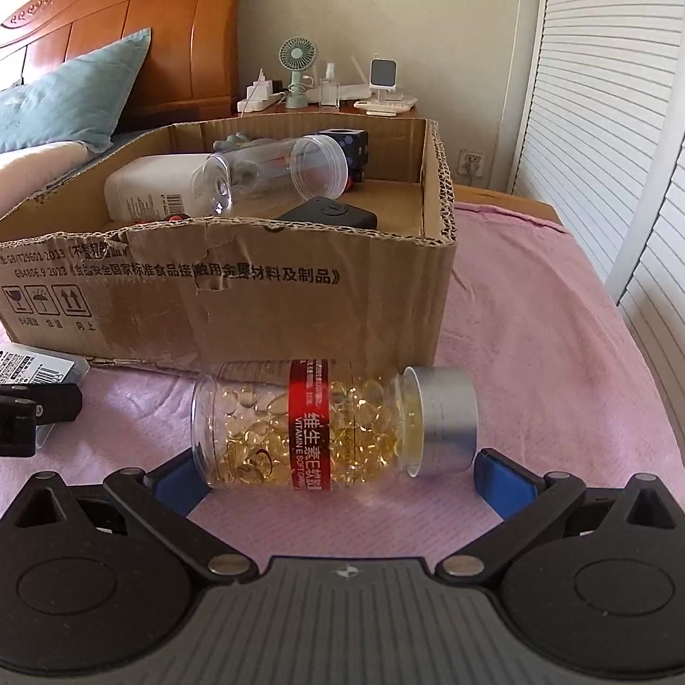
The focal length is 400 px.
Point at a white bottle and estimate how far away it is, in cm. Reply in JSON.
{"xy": [329, 89], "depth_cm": 88.8}
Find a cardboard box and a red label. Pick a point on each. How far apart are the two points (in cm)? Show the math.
Cardboard box: pixel (199, 294), depth ≈ 14.1 cm
Red label: pixel (308, 375), depth ≈ 13.1 cm
Difference in the image plane ≈ 5.2 cm
Depth difference = 14.1 − 13.1 = 1.0 cm
Distance = √(difference in the image plane² + depth difference²) = √(5.2² + 1.0²) = 5.3 cm
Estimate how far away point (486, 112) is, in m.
1.011
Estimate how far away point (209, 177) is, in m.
0.232
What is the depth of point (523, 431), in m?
0.163
